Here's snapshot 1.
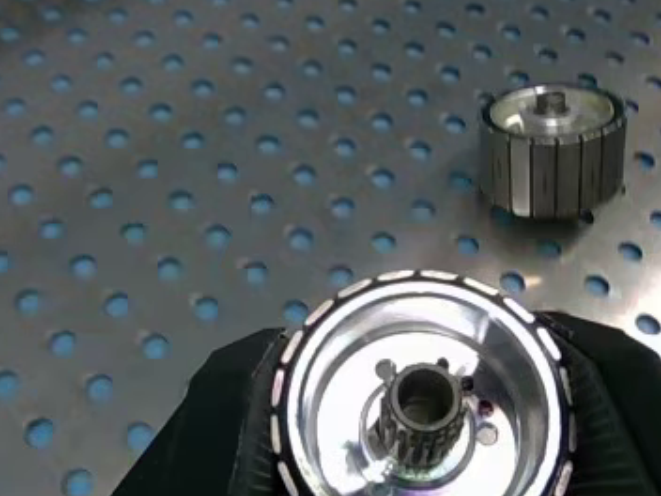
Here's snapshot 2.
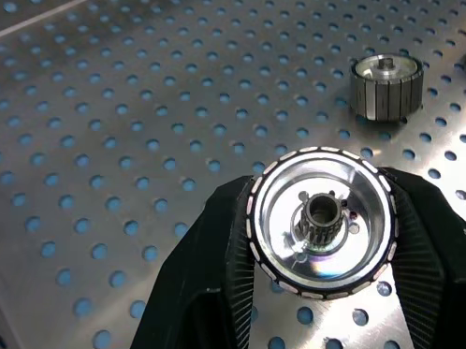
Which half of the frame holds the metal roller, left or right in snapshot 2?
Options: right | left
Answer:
right
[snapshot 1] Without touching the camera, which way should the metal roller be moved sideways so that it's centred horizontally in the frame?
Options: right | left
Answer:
left
